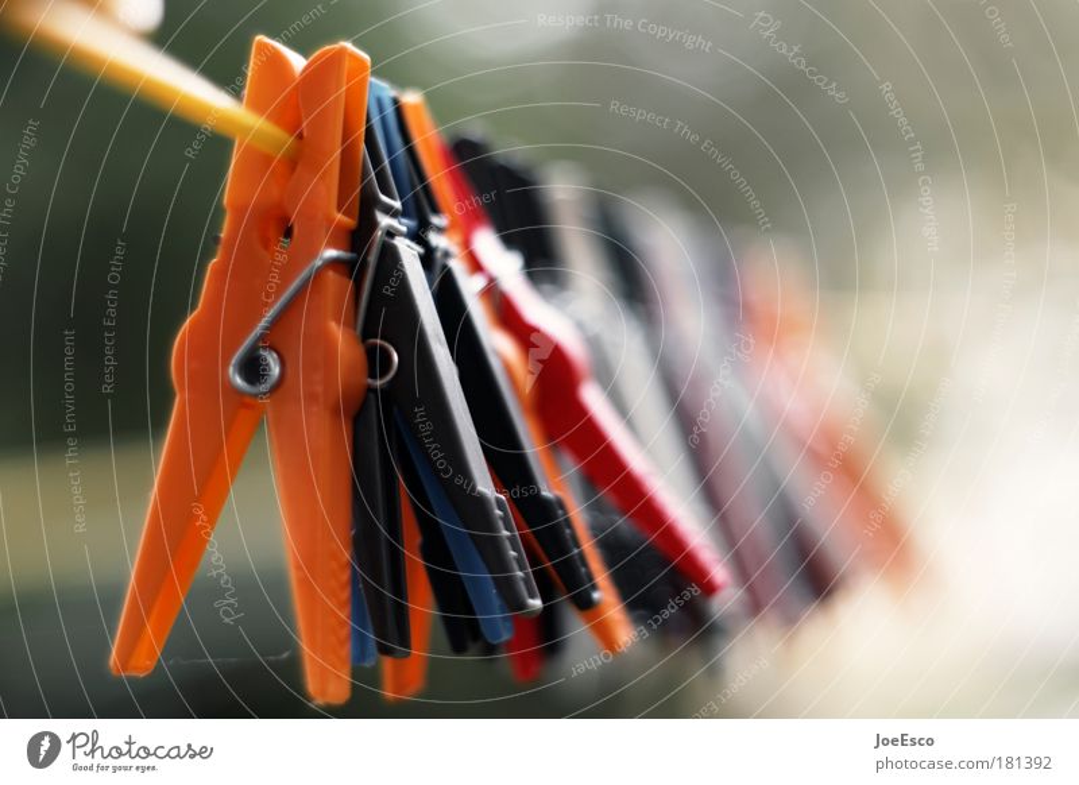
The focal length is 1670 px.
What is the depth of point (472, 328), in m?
0.213
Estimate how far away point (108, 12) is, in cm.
24.7
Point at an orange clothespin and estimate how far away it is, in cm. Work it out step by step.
Pixel: (273, 378)
Edges: (149, 669), (316, 54)
Size in the image = sqrt((316 - 149)**2 + (669 - 54)**2) = 637 px
True size ~ 7.6 cm
Distance from the camera = focal length * true size / size in the image = 1670 * 7.6 / 637 = 19.9 cm
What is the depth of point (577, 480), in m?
0.230
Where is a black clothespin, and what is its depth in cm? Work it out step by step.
Pixel: (433, 402)
Edges: (368, 123), (498, 625)
Size in the image = sqrt((498 - 368)**2 + (625 - 123)**2) = 519 px
True size ~ 6.3 cm
Distance from the camera = focal length * true size / size in the image = 1670 * 6.3 / 519 = 20.3 cm
